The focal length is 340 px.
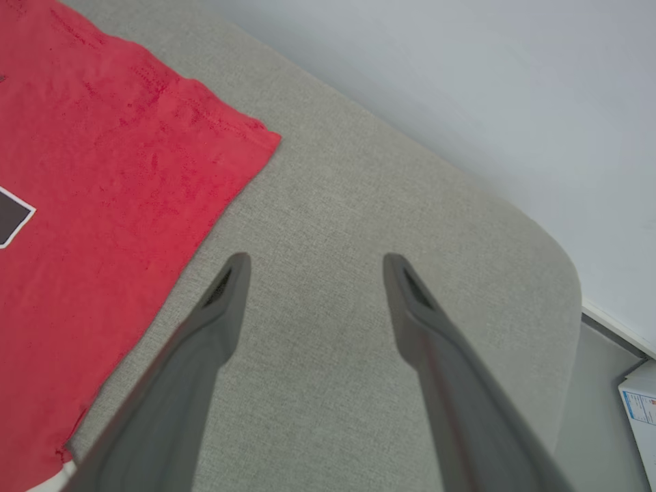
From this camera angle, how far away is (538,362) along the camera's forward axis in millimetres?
335

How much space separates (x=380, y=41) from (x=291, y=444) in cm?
42.6

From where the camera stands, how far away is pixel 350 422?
0.26 meters

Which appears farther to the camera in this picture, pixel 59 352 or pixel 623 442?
pixel 623 442

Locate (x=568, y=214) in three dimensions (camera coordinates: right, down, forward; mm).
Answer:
(363, -48, 513)

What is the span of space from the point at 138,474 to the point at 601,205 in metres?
0.59

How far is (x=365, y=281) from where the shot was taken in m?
0.28

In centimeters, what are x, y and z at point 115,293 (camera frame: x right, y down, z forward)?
(-14.5, 3.2, 22.0)

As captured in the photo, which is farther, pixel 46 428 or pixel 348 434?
pixel 348 434

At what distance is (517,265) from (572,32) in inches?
8.86

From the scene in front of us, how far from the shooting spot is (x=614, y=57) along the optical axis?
31.0cm

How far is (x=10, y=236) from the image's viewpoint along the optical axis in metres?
0.21

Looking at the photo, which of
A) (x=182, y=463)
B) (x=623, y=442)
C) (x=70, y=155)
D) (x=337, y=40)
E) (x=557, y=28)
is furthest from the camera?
(x=623, y=442)

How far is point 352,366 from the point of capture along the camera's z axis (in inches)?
10.49

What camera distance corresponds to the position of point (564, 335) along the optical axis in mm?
360

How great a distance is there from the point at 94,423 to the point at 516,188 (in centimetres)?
57.0

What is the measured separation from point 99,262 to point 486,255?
0.34m

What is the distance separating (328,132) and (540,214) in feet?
1.35

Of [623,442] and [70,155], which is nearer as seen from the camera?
[70,155]

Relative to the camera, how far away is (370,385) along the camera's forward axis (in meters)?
0.27

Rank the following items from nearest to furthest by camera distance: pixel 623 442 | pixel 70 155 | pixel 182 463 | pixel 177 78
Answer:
pixel 182 463 < pixel 70 155 < pixel 177 78 < pixel 623 442

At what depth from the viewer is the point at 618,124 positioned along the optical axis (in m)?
0.36

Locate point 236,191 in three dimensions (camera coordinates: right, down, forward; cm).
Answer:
(-7.3, -4.3, 26.2)
